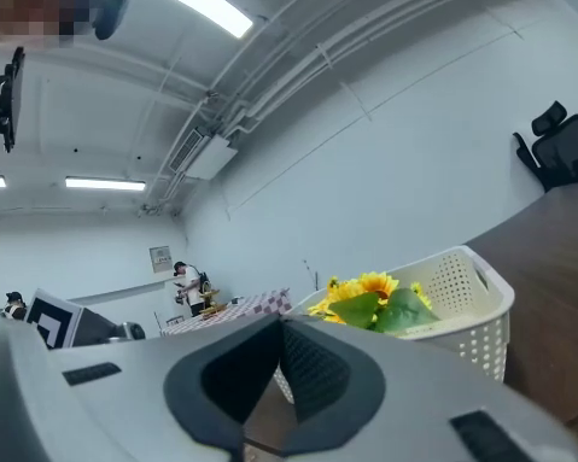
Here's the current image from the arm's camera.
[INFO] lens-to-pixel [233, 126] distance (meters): 2.05
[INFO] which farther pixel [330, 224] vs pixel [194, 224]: pixel [194, 224]
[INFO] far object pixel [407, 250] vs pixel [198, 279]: pixel [198, 279]
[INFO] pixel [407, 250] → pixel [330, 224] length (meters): 0.86
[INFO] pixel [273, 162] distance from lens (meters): 2.42
